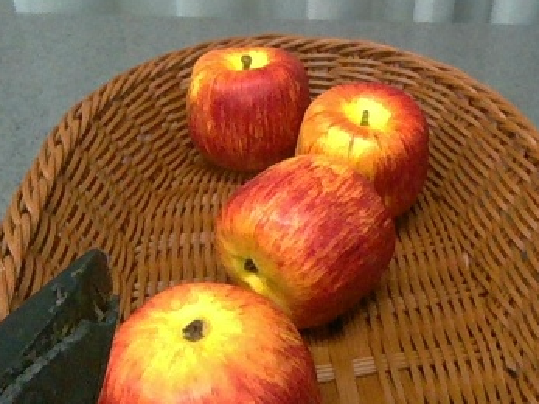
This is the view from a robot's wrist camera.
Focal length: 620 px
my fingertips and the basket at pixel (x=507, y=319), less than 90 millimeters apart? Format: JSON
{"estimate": false}
